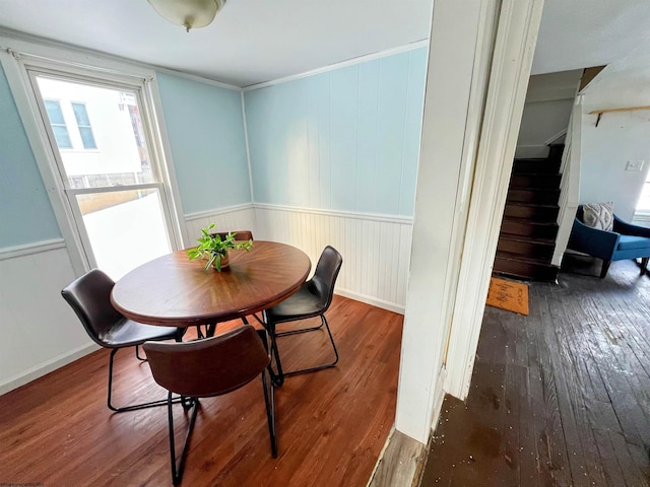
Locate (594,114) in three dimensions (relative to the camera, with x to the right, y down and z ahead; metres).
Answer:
(3.79, -1.82, 3.52)

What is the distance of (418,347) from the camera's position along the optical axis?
1.12 metres

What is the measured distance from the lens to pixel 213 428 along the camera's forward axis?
140 centimetres

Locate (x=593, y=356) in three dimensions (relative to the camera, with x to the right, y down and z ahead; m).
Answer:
(1.93, 0.82, 1.80)

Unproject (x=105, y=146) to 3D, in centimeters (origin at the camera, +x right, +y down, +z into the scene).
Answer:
(-181, -80, 205)

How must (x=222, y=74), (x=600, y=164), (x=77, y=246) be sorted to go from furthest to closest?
(x=600, y=164), (x=222, y=74), (x=77, y=246)

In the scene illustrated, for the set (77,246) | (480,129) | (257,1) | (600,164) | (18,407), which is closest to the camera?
(480,129)

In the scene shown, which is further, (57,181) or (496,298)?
(496,298)

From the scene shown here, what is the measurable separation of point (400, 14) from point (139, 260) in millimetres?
2845

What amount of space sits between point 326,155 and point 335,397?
6.77 feet

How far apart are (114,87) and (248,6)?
149cm

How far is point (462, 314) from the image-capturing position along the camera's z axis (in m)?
1.37

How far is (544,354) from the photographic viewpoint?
72.3 inches

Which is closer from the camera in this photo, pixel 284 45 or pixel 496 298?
pixel 284 45

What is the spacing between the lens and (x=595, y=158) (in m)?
3.63

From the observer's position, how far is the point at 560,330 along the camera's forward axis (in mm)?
2100

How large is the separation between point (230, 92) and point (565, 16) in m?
2.85

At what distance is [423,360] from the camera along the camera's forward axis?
3.69 ft

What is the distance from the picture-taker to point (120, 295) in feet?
4.26

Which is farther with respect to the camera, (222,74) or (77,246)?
(222,74)

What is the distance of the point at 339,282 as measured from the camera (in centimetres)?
280

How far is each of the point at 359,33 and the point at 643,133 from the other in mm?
4362

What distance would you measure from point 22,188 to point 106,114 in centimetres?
82
